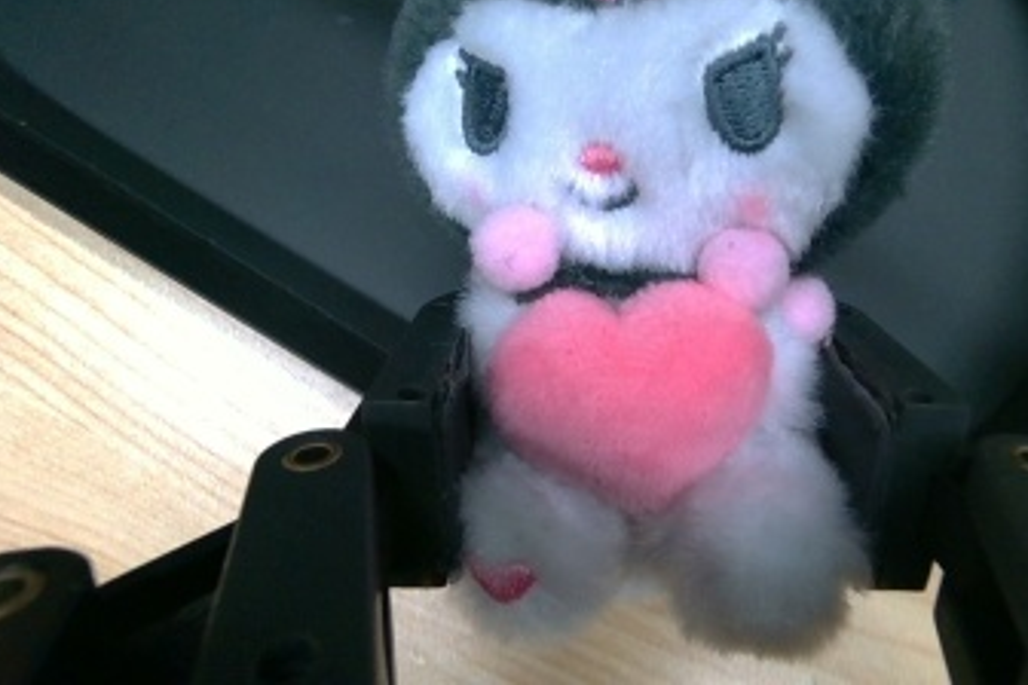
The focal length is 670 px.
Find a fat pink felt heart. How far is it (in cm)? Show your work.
Position in the image: (628, 386)
Endpoints: (518, 324), (743, 436)
Apparent size = sqrt((743 - 518)**2 + (436 - 324)**2) = 251 px
True size ~ 2.5 cm
Depth = focal length * true size / apparent size = 670 * 2.5 / 251 = 6.7 cm
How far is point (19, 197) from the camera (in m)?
0.146
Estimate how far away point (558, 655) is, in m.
0.144
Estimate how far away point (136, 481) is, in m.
0.146
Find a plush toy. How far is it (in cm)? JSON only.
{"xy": [668, 102], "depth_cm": 6.1}
